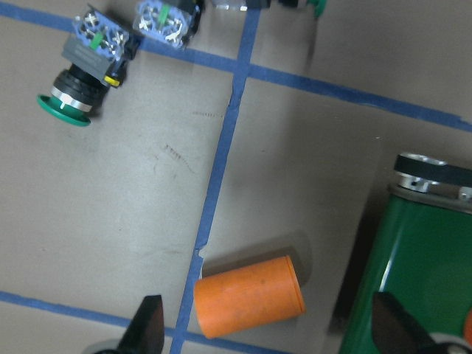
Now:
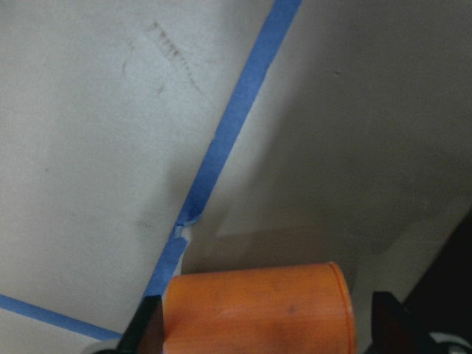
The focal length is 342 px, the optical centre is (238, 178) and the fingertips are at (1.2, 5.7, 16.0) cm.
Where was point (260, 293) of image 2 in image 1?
[245, 276]
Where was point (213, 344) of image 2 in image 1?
[222, 308]
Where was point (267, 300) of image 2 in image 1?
[249, 279]
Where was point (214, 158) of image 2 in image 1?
[209, 207]
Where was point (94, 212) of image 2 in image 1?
[147, 250]
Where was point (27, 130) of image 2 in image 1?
[108, 210]
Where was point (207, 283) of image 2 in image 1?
[216, 278]
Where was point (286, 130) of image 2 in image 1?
[244, 184]
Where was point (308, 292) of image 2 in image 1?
[271, 271]
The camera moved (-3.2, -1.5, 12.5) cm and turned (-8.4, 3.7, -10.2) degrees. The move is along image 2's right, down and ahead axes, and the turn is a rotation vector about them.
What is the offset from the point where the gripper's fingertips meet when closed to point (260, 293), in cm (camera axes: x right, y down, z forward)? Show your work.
In image 1: (245, 276)
Lens distortion: small
Corrected for the turn = (245, 276) rotated by (8.4, -3.7, 10.2) degrees = (210, 222)
Shift in y = 222 − 293 = -71 px
Pixels from centre = 222 − 178 = 44 px
Depth = (focal length × move down − pixels from centre × move ahead) / shift = (342 × (-1.5) − 44 × 12.5) / (-71) = (-513 − 550) / (-71) = -1063 / (-71) = 15.0 cm
Right of the camera = (x − centre x) × depth / focal length = (260 − 238) × 15.0 / 342 = 1.0 cm
Down from the camera = (y − centre y) × depth / focal length = (293 − 178) × 15.0 / 342 = 5.0 cm
Offset = (right, down, depth) − fingertips = (1.0, 5.0, 15.0) − (1.2, 5.7, 16.0) = (-0.2, -0.7, -1.0) cm
Between the fingers? yes
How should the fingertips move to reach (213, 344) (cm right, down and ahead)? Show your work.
In image 1: (222, 308)
Lens distortion: small
Corrected for the turn = (222, 308) rotated by (8.4, -3.7, 10.2) degrees = (183, 248)
Shift in y = 248 − 344 = -96 px
Pixels from centre = 248 − 178 = 70 px
Depth = (focal length × move down − pixels from centre × move ahead) / shift = (342 × (-1.5) − 70 × 12.5) / (-96) = (-513 − 875) / (-96) = -1388 / (-96) = 14.5 cm
Right of the camera = (x − centre x) × depth / focal length = (213 − 238) × 14.5 / 342 = -1.1 cm
Down from the camera = (y − centre y) × depth / focal length = (344 − 178) × 14.5 / 342 = 7.0 cm
Offset = (right, down, depth) − fingertips = (-1.1, 7.0, 14.5) − (1.2, 5.7, 16.0) = (-2.3, 1.3, -1.5) cm
Between the fingers? maybe
